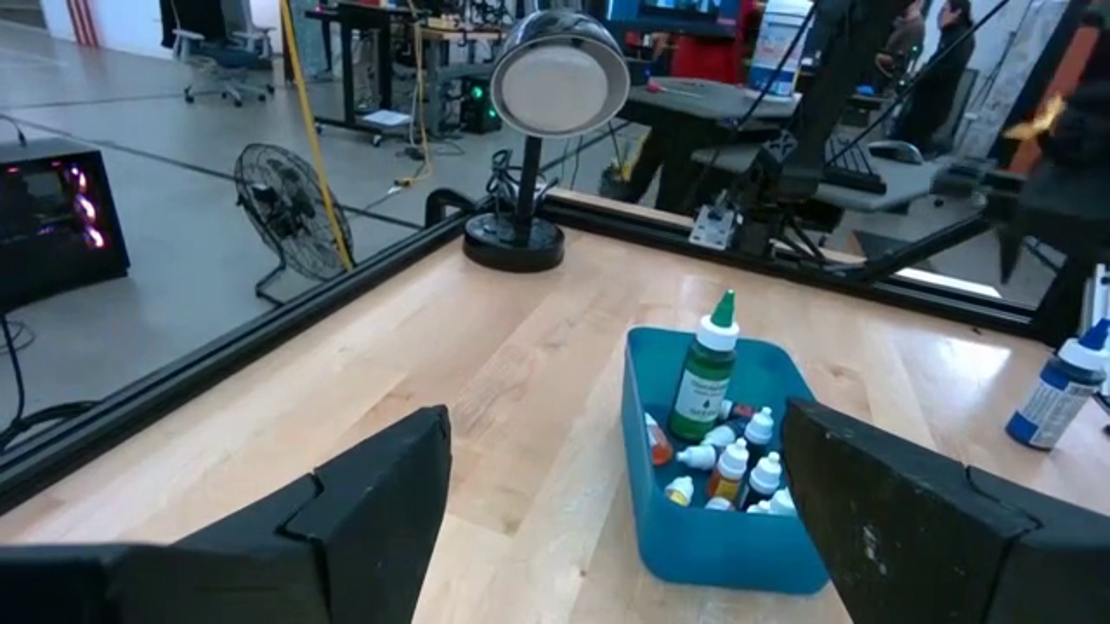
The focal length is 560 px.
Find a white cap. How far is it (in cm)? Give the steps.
Position in the image: (765, 479)
Opposite edges: (760, 493), (773, 453)
Apparent size = √((773 - 760)² + (493 - 453)²) = 42 px
Real size ≈ 2.6 cm
Distance = focal length · real size / apparent size = 560 · 2.6 / 42 = 34.7 cm
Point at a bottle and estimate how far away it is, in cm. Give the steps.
Position in the image: (711, 356)
Opposite edges: (685, 359), (730, 371)
Apparent size = √((730 - 685)² + (371 - 359)²) = 47 px
Real size ≈ 3.1 cm
Distance = focal length · real size / apparent size = 560 · 3.1 / 47 = 36.9 cm
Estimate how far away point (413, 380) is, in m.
0.46
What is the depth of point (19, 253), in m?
1.75
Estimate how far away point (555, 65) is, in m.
0.48
